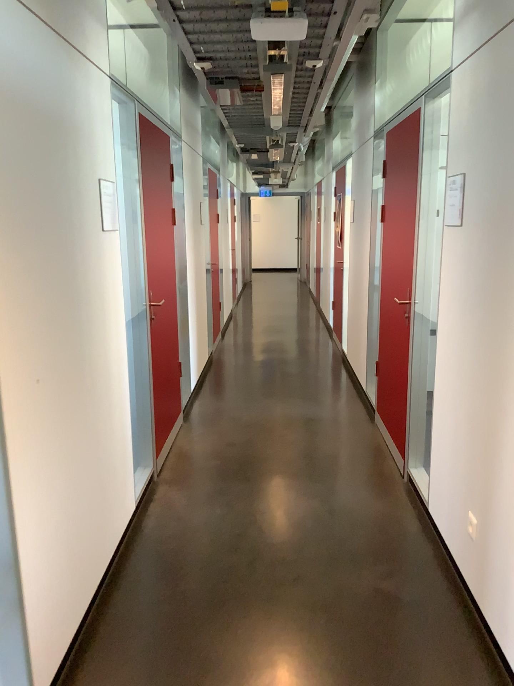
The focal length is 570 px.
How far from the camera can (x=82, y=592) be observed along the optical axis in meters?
2.13

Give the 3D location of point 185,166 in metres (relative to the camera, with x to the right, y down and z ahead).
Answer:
(-0.59, -1.41, 4.77)

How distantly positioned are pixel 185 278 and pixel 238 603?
2.81 m

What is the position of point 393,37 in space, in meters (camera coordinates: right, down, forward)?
(1.11, -2.40, 4.62)

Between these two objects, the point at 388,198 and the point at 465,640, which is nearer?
the point at 465,640

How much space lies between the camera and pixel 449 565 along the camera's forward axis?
2533mm

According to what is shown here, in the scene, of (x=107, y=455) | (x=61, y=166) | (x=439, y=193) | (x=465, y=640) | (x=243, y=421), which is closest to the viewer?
(x=61, y=166)

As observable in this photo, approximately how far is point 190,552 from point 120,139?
2.00 m

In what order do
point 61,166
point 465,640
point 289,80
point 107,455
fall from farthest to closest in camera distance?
point 289,80, point 107,455, point 465,640, point 61,166

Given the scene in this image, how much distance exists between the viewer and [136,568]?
8.42 ft

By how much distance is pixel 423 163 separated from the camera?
3.15 meters

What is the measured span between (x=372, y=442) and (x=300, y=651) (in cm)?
205

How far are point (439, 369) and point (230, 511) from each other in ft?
4.50

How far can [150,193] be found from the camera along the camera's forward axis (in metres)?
3.44

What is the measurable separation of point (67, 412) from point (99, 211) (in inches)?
34.8

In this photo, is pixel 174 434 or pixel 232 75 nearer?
pixel 232 75

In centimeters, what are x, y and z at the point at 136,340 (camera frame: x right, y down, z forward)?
(-67, 3, 319)

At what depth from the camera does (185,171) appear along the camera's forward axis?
4.76 meters

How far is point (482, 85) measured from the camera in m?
2.06

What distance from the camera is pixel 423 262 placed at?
3.20m

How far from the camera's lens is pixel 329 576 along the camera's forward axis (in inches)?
97.9

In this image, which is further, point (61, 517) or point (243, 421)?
point (243, 421)

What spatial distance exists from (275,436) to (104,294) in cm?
204
